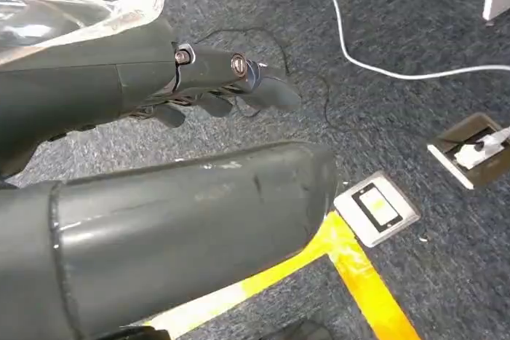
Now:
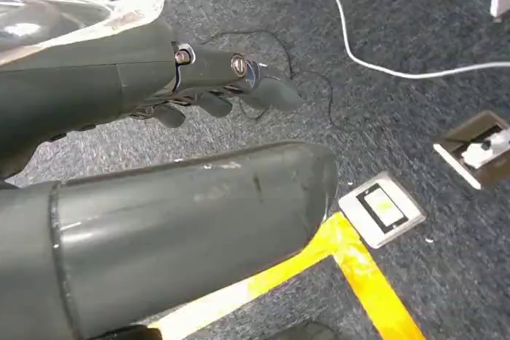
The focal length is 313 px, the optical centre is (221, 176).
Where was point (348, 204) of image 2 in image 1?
[343, 203]
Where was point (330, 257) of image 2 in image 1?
[325, 256]
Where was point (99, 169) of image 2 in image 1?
[90, 166]
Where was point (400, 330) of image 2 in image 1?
[394, 328]
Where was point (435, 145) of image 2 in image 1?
[429, 146]
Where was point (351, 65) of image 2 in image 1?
[347, 65]
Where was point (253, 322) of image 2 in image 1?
[248, 322]
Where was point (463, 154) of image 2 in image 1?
[456, 155]
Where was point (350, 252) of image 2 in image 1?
[345, 251]
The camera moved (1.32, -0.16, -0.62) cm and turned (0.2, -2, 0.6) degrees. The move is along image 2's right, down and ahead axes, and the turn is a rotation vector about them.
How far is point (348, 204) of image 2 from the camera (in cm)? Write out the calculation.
In image 1: (343, 203)
Lens distortion: small
Corrected for the turn = (343, 203) rotated by (-0.2, 2, -0.6) degrees = (356, 203)
Parallax in x = 356 − 348 = 8 px, too small to triangulate
Estimated depth ≈ 62.1 cm
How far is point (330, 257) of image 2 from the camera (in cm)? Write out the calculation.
In image 1: (325, 256)
Lens distortion: small
Corrected for the turn = (325, 256) rotated by (-0.2, 2, -0.6) degrees = (338, 257)
Parallax in x = 338 − 330 = 8 px, too small to triangulate
Estimated depth ≈ 60.3 cm
